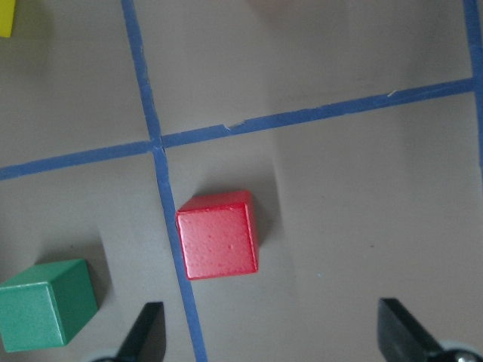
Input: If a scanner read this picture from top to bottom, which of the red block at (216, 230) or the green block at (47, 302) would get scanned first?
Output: the red block
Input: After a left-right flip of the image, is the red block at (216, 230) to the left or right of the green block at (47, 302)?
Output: left
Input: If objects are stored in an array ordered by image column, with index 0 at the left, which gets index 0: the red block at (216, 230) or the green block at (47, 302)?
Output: the green block
